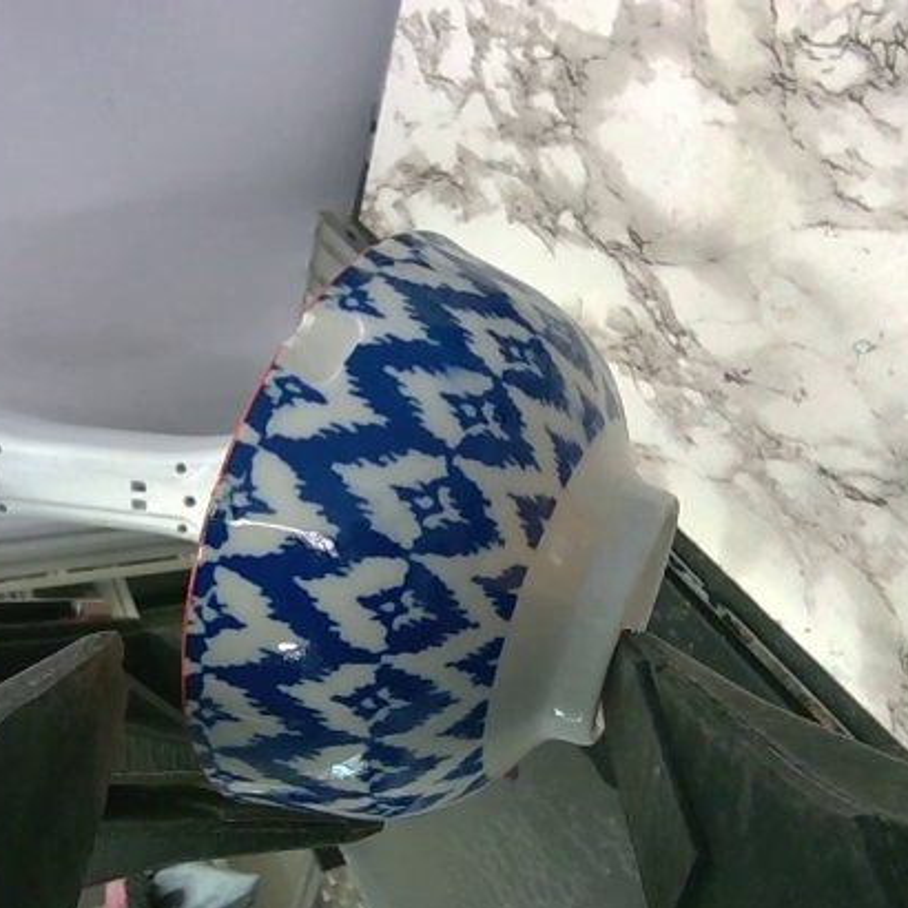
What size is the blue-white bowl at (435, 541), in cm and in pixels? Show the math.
True span ~ 9.4 cm
Opposite edges: (331, 811), (532, 290)
Span in the image = sqrt((532 - 331)**2 + (811 - 290)**2) = 558 px
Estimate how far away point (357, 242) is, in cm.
66.5
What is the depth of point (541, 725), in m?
0.146
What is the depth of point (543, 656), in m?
0.137
